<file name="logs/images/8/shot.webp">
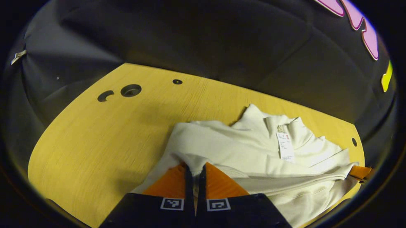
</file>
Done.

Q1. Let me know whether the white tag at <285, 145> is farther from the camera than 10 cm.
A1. Yes

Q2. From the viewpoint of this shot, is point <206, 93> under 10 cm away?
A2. No

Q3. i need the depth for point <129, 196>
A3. The depth is 6.3 cm.

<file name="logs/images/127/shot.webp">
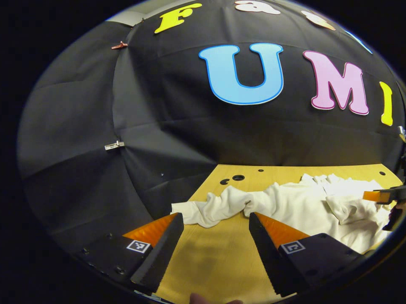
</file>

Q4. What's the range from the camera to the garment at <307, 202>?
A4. 29.8 cm from the camera.

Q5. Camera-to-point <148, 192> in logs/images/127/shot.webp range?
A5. Roughly 67.2 cm.

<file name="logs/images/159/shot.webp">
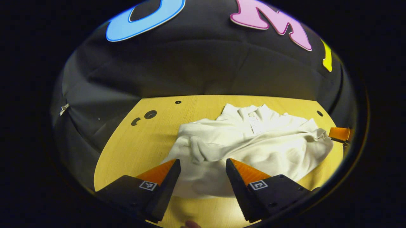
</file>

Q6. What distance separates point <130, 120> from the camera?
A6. Around 33.9 cm.

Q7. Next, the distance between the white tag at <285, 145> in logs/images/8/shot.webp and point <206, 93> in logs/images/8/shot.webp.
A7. I get 22.5 cm.

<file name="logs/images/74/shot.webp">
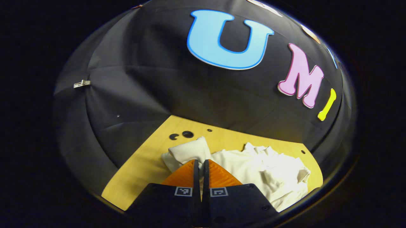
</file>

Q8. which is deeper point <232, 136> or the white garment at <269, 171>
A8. point <232, 136>

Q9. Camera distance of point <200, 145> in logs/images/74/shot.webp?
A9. Looks like 15.8 cm.

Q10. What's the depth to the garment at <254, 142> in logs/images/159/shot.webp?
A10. 19.8 cm from the camera.

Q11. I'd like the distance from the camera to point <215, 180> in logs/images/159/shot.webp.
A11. About 14.1 cm from the camera.

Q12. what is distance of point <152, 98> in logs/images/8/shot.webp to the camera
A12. About 28.0 cm from the camera.

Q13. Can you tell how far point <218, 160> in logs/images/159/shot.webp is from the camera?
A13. 17.4 cm, roughly.

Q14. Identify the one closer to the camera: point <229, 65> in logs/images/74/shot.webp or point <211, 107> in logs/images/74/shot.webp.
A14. The nearer one is point <229, 65> in logs/images/74/shot.webp.

